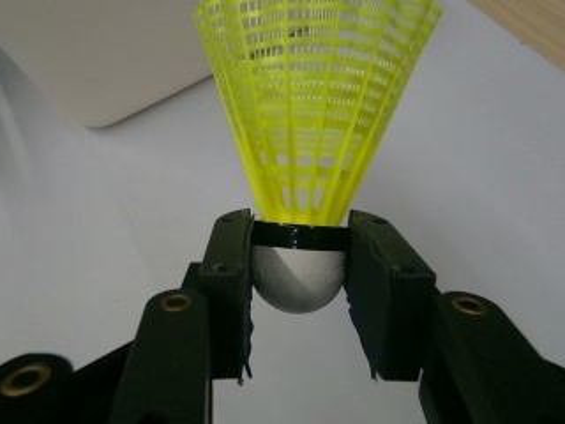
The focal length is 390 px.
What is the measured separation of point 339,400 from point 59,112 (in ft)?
0.995

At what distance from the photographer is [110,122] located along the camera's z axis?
0.290 meters

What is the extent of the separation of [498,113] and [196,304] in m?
0.302

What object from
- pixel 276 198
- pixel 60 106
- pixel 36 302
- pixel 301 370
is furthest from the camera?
pixel 60 106

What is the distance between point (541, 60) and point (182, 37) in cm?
27.9

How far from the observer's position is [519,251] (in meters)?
0.250

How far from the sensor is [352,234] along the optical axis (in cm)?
9.3

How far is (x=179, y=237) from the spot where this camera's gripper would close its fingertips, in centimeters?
16.5

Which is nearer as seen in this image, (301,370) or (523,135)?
(301,370)

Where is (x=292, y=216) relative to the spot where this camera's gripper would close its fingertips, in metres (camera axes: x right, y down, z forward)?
(0.000, -0.005, -0.021)

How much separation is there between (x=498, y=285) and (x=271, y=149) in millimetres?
211

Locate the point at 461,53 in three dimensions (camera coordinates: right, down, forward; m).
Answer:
(0.146, -0.129, 0.320)

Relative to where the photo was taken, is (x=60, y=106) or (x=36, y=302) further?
(x=60, y=106)

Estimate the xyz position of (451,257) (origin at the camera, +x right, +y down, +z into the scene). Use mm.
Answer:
(107, 29, 249)

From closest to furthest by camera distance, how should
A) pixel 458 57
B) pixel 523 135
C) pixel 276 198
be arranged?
pixel 276 198 → pixel 523 135 → pixel 458 57

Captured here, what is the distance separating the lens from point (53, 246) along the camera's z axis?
0.854ft

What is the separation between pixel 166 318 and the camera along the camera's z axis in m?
0.063

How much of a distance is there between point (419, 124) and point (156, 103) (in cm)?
20.7

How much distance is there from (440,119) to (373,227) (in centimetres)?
23.6

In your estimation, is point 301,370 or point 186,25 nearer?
point 301,370

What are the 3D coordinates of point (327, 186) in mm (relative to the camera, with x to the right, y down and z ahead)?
(10, -6, 91)

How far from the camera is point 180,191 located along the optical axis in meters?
0.274

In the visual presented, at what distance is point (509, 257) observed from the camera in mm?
249

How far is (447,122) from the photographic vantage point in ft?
0.959

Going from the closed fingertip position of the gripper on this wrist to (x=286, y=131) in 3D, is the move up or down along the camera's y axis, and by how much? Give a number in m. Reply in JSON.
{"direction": "up", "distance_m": 0.025}

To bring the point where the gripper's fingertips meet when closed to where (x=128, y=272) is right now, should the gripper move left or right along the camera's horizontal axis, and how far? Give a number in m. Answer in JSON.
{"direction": "left", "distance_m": 0.106}

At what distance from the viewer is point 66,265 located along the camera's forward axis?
254mm
